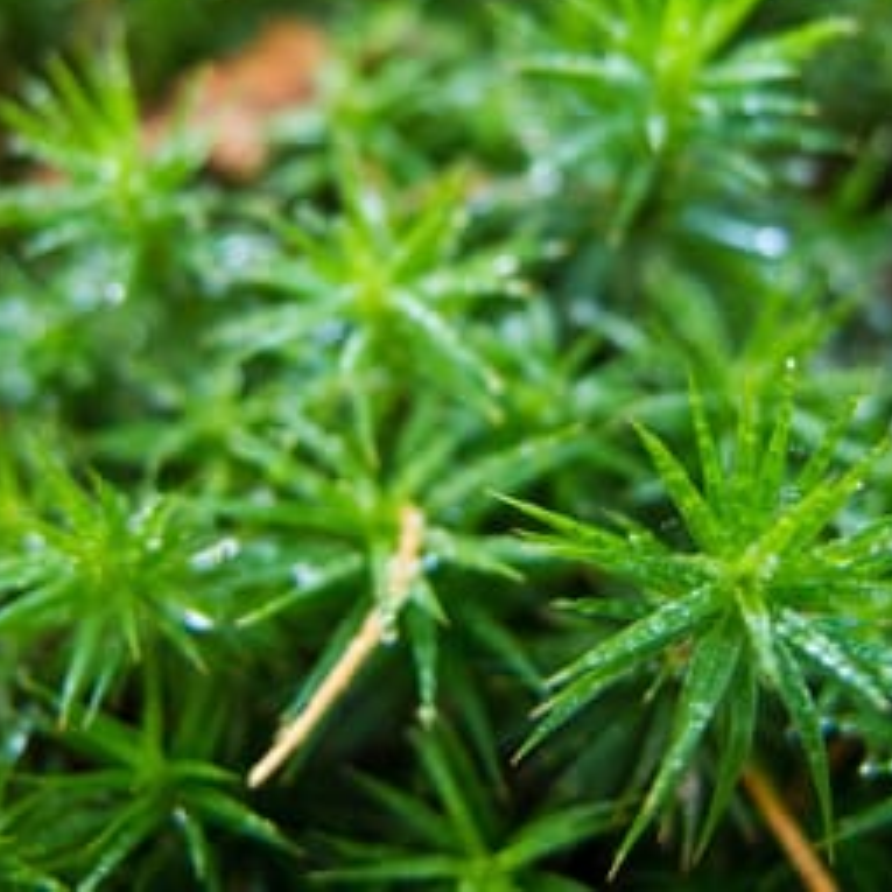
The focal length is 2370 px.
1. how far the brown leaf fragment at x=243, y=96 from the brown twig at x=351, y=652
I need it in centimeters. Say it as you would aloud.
Four centimetres.
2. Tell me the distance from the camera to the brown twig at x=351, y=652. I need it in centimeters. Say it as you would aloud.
Ten centimetres.
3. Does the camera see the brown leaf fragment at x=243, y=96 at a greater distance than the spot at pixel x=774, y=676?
Yes.
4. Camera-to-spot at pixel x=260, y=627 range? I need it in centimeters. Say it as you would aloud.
Eleven centimetres.
